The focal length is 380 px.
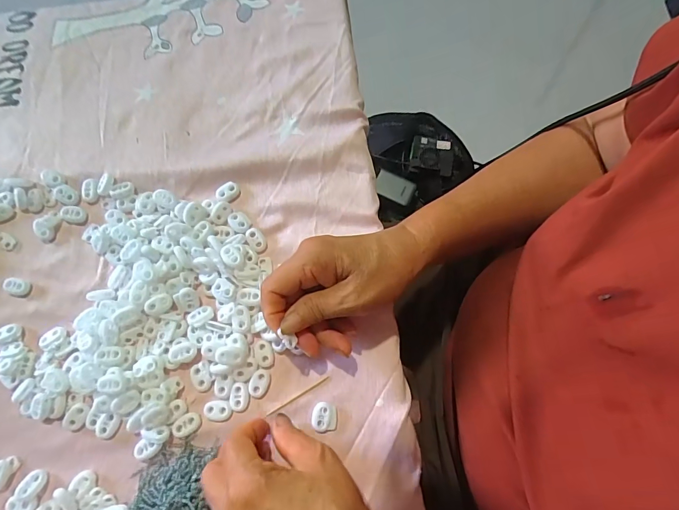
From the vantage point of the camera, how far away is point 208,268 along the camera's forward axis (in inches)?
12.92

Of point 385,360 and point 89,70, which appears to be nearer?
point 385,360

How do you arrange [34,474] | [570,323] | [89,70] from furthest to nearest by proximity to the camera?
1. [89,70]
2. [34,474]
3. [570,323]

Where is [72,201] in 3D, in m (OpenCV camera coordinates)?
(-0.251, -0.050, 0.356)

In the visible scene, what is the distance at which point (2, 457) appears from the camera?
0.998 feet

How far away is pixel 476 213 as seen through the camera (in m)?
0.305

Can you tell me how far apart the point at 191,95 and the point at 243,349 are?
10.45 inches

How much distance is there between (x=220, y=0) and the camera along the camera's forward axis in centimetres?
41.4

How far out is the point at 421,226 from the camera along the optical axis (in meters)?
0.299

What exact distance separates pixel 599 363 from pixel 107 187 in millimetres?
410

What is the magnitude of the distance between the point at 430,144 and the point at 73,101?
53.6 centimetres

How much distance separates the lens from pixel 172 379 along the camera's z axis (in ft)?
1.038

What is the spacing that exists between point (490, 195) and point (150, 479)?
13.93 inches

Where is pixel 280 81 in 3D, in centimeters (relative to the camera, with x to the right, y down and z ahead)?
(-6.1, -17.7, 38.8)

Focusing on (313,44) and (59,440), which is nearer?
(59,440)

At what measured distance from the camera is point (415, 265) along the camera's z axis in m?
0.287

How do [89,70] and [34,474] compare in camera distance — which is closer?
[34,474]

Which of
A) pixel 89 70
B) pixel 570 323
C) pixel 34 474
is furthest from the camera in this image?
pixel 89 70

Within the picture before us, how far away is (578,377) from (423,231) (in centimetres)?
13.9

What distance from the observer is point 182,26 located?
0.404m

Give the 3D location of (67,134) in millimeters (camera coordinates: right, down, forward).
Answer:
(-267, -118, 372)

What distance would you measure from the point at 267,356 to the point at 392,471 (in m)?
0.134

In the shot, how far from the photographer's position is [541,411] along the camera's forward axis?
244mm
